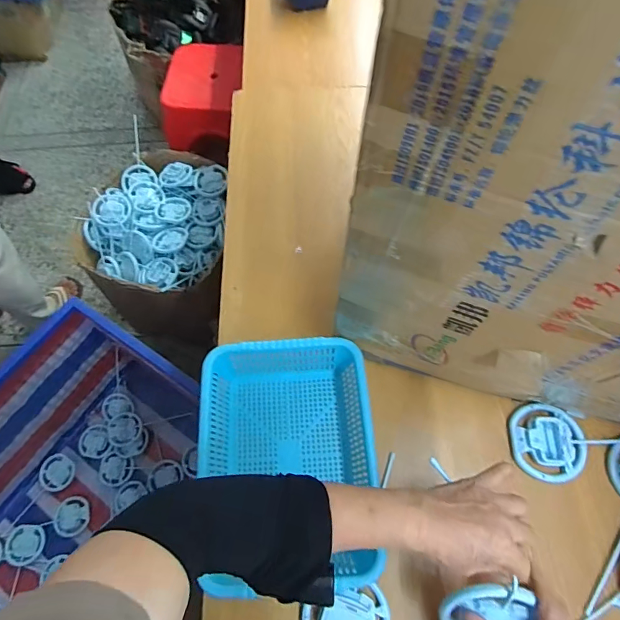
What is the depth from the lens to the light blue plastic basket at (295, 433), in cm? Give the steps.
Edge pixels: (253, 341), (251, 598)
Physical size parallel to the image plane ~ 34.3 cm
Size in the image = sqrt((253 - 251)**2 + (598 - 341)**2) = 257 px
Focal length ~ 420 px
Distance from the camera = focal length * physical size / size in the image = 420 * 34.3 / 257 = 56.1 cm
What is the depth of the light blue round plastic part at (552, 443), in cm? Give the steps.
Edge pixels: (547, 404), (547, 483)
Physical size parallel to the image plane ~ 10.9 cm
Size in the image = 483 - 404 = 79 px
Distance from the camera = focal length * physical size / size in the image = 420 * 10.9 / 79 = 57.9 cm
